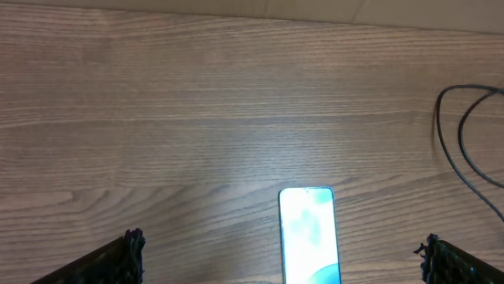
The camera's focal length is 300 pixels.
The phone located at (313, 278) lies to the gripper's right.
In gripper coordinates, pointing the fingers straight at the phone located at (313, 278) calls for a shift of 3 cm to the right and 24 cm down.
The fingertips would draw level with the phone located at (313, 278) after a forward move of 20 cm.
